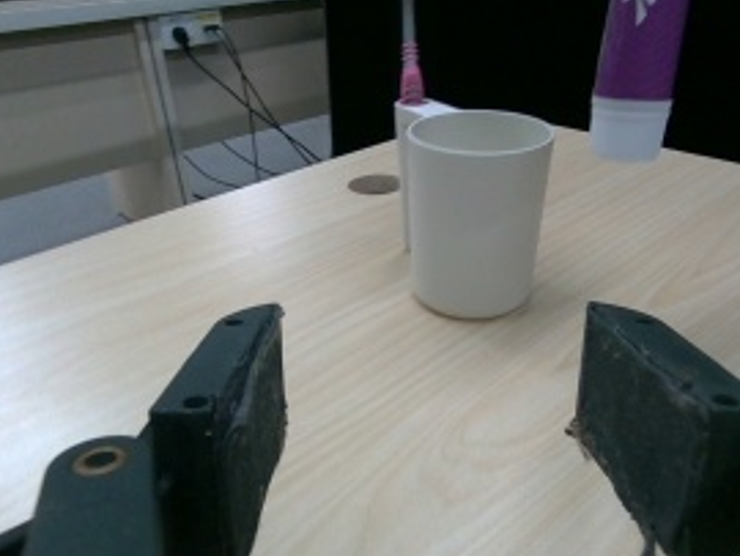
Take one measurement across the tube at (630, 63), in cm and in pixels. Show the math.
Physical span ≈ 2.9 cm
Edges: (597, 58), (676, 72)
Span in the image = sqrt((676 - 597)^2 + (72 - 58)^2) = 80 px
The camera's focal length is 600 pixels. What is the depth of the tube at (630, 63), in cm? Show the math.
Distance from the camera = focal length * physical span / span in the image = 600 * 2.9 / 80 = 21.8 cm
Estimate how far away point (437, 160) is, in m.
0.283
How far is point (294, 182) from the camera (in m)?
0.524
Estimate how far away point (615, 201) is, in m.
0.462
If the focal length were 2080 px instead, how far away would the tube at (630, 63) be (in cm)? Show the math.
Distance from the camera = focal length * physical span / span in the image = 2080 * 2.9 / 80 = 75.4 cm
